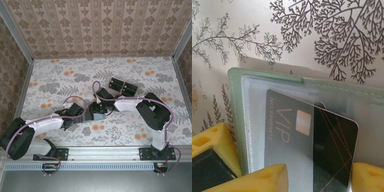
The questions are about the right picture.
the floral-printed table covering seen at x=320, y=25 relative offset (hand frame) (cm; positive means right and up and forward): 0.1, 5.7, 3.4
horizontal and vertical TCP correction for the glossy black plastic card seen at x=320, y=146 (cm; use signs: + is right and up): 0.1, 0.2
